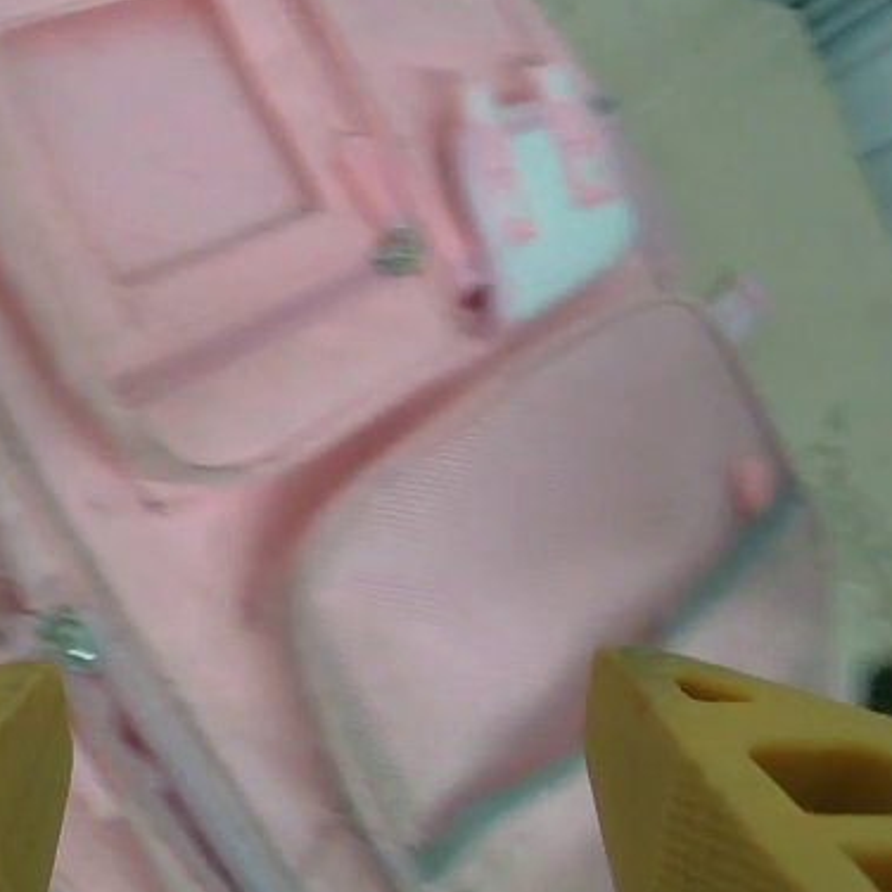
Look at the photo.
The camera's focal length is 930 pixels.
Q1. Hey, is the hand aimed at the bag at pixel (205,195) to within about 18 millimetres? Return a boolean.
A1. False

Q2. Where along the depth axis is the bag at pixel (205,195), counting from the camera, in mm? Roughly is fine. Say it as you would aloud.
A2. Two hundred fifty-seven millimetres.

